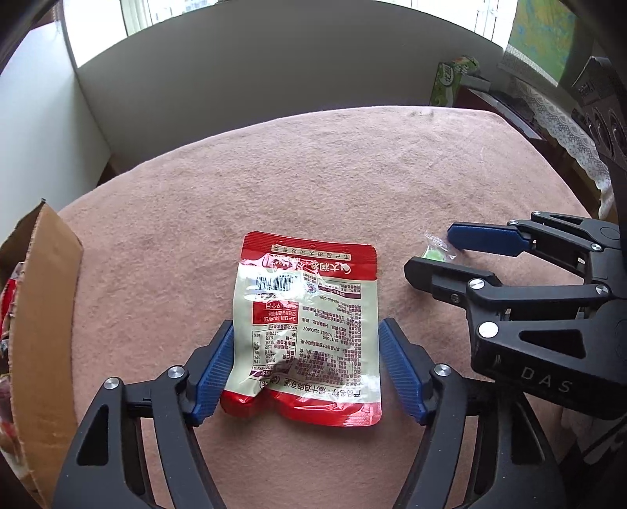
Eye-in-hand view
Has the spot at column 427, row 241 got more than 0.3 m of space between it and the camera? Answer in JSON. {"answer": false}
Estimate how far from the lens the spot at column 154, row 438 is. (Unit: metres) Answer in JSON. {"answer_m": 0.083}
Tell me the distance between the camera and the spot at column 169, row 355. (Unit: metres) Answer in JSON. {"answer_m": 0.111}
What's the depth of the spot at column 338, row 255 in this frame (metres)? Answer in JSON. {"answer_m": 0.135}
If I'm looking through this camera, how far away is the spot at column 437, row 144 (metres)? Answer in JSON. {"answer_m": 0.208}
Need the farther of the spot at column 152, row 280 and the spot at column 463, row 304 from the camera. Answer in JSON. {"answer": "spot at column 152, row 280"}
